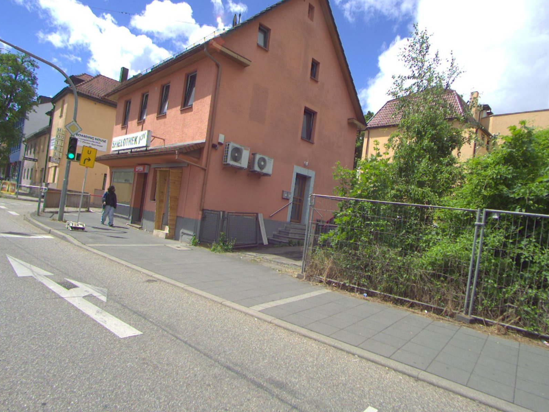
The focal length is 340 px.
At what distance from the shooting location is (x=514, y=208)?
6255 mm

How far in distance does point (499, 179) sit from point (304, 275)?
4.35 m

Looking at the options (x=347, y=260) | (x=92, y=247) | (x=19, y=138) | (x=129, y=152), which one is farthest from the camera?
(x=19, y=138)

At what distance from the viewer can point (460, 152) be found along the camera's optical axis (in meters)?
8.05

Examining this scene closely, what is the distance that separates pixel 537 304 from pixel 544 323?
0.48m

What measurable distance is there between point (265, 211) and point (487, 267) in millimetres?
8837

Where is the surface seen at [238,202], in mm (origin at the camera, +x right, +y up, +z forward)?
(-1338, 140, 12691)

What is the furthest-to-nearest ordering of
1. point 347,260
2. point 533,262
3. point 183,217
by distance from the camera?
point 183,217 → point 347,260 → point 533,262

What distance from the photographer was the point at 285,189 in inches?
564

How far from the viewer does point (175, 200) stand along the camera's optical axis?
12.4 meters

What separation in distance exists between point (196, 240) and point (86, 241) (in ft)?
10.5

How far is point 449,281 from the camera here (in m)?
6.47

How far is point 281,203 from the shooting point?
1420cm

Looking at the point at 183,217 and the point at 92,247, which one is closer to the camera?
the point at 92,247

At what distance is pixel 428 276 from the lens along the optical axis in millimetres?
6362

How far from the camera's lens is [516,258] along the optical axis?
5815 mm

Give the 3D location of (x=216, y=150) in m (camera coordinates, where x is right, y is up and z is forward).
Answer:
(-2.02, 1.87, 11.92)

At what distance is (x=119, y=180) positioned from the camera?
17.5 m

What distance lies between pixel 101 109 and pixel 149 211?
1896cm

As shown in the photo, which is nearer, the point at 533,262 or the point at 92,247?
the point at 533,262

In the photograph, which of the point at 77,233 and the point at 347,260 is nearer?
the point at 347,260

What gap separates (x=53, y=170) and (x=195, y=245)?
23.3 meters

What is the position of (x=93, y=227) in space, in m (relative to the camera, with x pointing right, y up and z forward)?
(-6.79, -0.79, 12.85)
